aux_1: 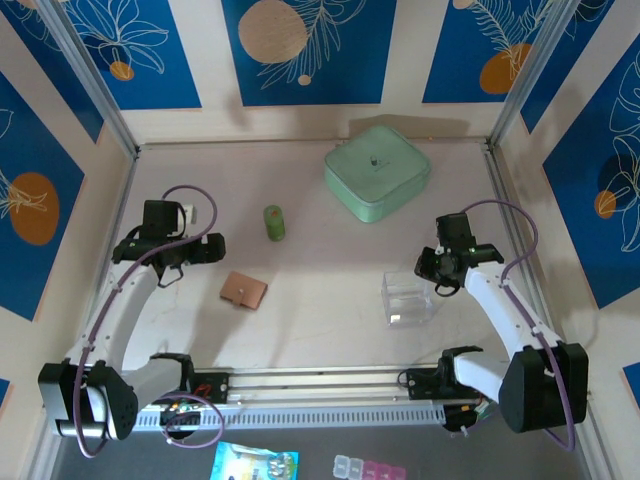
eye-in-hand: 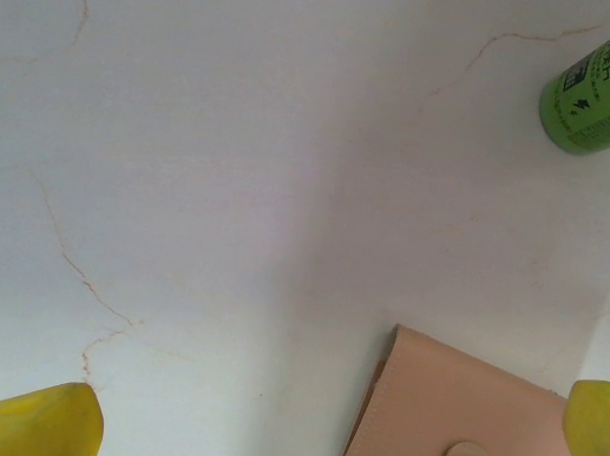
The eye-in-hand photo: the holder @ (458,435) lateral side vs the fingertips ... right
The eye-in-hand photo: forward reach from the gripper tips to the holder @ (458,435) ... 8.3 cm
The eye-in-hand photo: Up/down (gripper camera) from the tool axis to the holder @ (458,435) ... down
